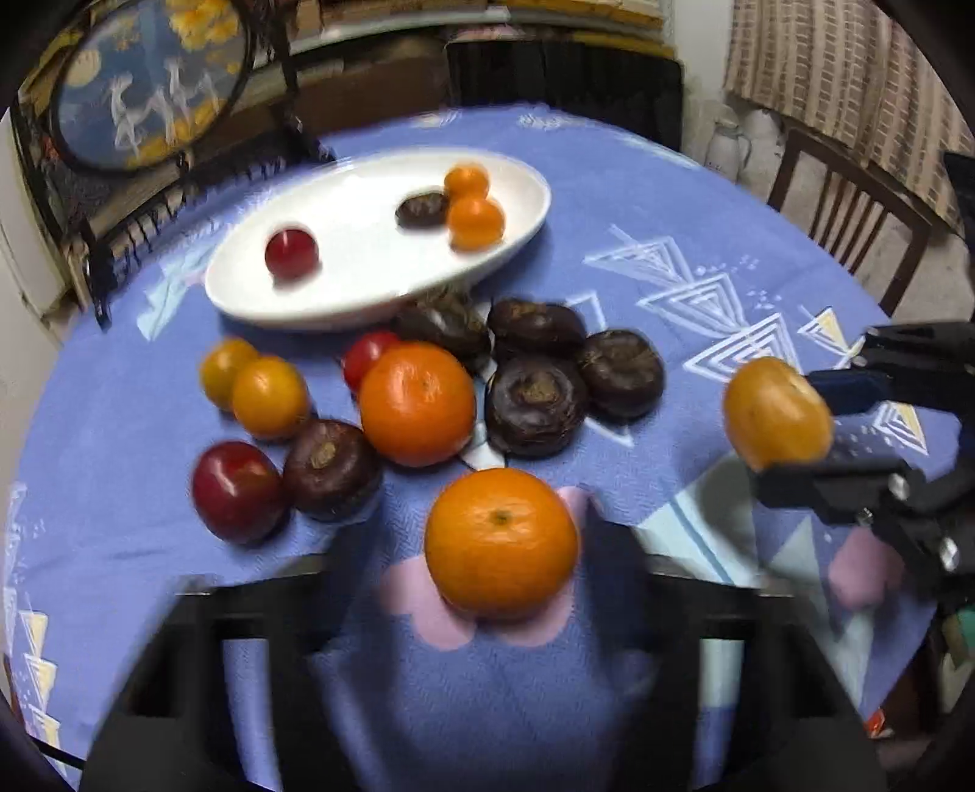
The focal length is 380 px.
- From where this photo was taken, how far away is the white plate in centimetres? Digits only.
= 22.9
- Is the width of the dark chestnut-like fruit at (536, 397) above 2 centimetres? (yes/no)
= Yes.
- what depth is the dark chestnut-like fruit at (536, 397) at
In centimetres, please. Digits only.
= 13.8
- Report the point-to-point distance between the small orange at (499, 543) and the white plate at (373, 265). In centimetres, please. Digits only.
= 20.2
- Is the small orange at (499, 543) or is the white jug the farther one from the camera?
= white jug
